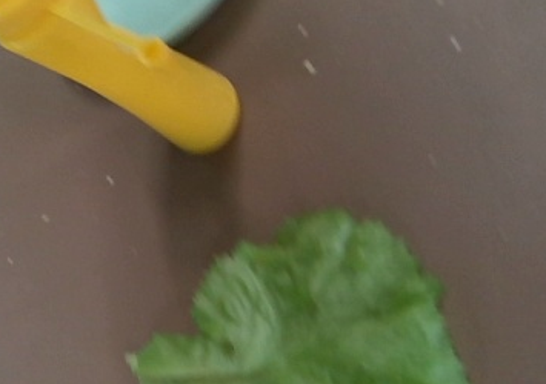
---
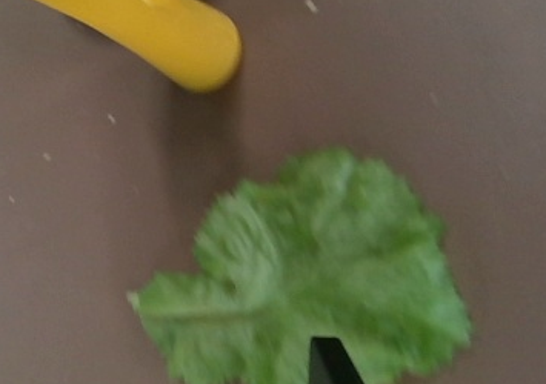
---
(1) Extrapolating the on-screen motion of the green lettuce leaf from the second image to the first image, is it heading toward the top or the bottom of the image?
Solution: the bottom
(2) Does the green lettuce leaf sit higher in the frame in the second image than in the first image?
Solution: yes
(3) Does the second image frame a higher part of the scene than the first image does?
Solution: no
